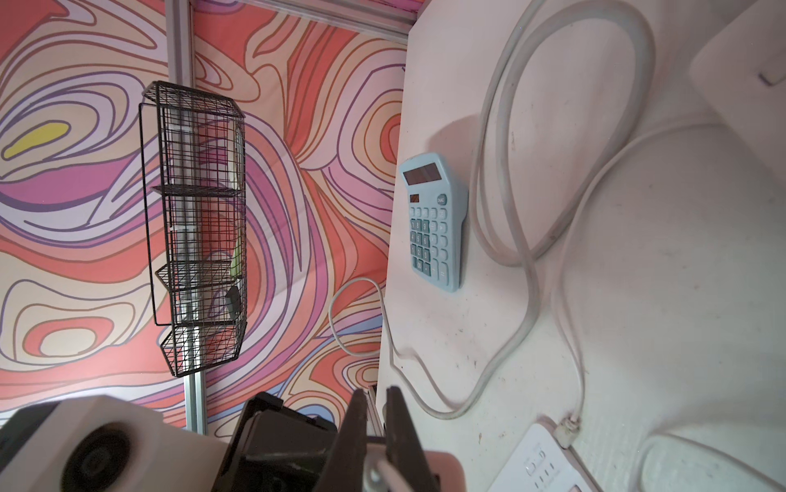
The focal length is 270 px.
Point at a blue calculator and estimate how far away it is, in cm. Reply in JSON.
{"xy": [435, 190], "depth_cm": 31.9}
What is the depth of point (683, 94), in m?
0.13
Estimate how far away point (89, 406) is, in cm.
9.7
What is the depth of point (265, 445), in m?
0.14
